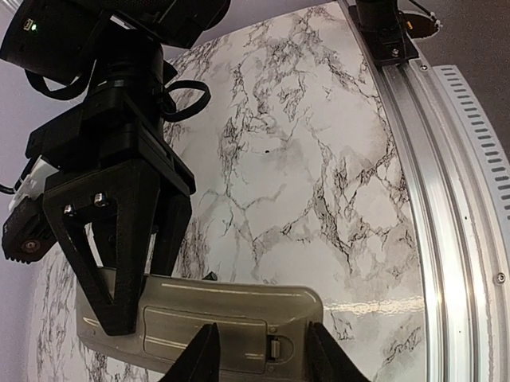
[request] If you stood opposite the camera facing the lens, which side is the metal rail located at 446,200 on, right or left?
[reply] left
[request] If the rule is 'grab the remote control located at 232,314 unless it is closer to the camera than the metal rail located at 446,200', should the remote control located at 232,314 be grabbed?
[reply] no
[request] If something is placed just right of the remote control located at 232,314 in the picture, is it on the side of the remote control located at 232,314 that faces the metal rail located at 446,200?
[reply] yes
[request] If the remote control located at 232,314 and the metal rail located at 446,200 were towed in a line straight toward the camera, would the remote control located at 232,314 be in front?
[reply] yes
